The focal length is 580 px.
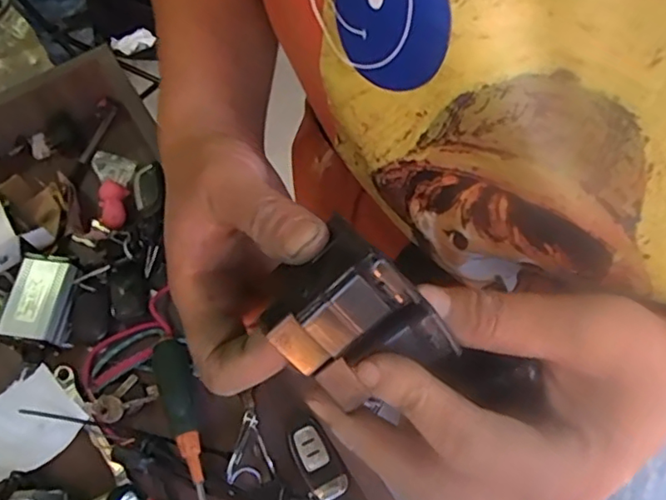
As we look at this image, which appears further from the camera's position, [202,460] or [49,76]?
[49,76]

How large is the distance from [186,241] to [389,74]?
4.21 inches

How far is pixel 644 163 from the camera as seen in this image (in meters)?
0.19

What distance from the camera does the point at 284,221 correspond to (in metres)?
0.21

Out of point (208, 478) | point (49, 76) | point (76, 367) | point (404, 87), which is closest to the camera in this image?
point (404, 87)

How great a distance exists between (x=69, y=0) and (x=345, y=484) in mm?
1539

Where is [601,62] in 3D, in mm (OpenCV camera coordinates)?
(85, -59, 182)

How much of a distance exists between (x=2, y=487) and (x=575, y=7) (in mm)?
534

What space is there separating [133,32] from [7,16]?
31.18 inches

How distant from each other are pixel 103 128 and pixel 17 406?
1.032ft

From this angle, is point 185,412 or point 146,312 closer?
point 185,412

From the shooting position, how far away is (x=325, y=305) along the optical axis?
18.6 centimetres

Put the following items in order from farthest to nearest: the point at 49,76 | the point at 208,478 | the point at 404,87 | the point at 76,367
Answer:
the point at 49,76 > the point at 76,367 > the point at 208,478 > the point at 404,87

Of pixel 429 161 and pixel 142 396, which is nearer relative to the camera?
pixel 429 161

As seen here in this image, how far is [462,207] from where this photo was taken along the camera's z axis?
23.8 centimetres

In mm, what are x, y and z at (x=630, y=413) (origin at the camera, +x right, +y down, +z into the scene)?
(102, 56, 196)

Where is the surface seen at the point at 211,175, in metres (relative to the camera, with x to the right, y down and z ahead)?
(-0.049, -0.030, 0.233)

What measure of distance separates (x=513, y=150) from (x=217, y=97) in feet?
0.52

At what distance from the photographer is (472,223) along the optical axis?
0.24m

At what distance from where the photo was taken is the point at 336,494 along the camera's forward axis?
48.8cm

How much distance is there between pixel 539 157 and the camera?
20.3cm

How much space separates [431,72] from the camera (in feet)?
0.67

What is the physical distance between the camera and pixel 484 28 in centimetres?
18.7
